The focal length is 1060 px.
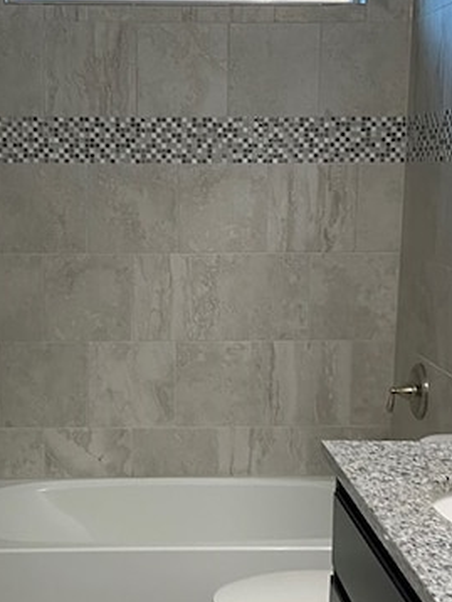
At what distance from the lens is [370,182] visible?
3729 mm

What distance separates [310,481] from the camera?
3.80 meters

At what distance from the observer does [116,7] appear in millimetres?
3558

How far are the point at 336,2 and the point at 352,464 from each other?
2175mm

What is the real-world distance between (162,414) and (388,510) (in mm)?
2104

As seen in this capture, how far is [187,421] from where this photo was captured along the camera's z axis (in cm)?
377

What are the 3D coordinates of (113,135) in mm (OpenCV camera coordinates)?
(-384, -563, 3611)

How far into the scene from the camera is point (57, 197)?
11.9 ft

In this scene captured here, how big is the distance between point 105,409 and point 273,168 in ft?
3.35

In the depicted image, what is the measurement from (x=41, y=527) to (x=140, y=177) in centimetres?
126

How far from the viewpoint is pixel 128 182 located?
364cm

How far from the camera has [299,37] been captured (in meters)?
3.64

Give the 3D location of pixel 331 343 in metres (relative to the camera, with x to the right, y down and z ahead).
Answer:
(0.37, 0.15, 3.79)

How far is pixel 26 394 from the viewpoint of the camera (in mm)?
3693

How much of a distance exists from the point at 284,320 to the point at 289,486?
588 millimetres

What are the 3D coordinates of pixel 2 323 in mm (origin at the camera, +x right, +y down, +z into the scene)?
(-777, 79, 3649)

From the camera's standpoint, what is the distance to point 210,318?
12.2 ft

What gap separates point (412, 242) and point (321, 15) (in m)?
0.82
